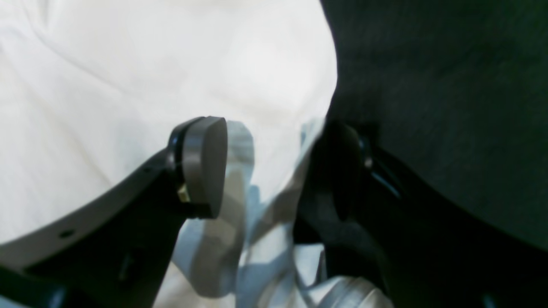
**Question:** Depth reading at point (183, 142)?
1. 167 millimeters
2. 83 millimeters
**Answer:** 2.

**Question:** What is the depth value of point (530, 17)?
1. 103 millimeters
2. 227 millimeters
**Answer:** 1.

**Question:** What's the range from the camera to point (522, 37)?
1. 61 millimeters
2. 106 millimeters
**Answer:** 2.

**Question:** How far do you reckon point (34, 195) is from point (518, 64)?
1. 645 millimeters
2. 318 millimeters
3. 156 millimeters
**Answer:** 2.

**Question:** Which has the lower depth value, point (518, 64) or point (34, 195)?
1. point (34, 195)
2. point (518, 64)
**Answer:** 2.

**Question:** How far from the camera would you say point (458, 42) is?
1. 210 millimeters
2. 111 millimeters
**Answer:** 2.

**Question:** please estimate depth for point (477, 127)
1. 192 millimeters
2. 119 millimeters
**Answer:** 2.

